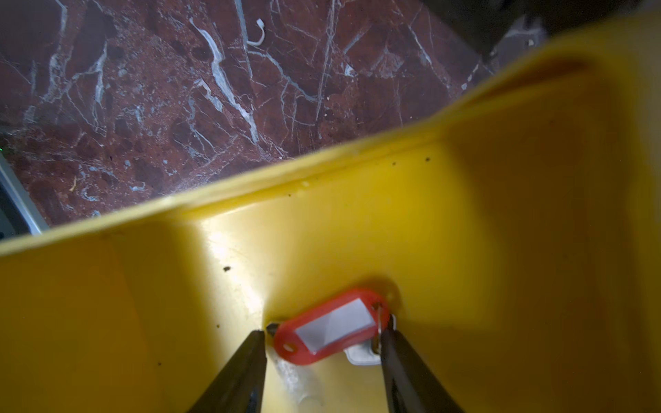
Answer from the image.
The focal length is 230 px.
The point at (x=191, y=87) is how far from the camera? 23.3 cm
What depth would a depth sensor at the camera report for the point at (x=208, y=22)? 22.8 cm
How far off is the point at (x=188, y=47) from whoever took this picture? 23.0 cm
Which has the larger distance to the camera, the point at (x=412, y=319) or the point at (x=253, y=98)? The point at (x=253, y=98)
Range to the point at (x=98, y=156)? 23.6 cm
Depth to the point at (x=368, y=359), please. 9.6 cm
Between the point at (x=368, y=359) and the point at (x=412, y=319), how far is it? 2.6 cm
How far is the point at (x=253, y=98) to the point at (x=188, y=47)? 7.8 cm
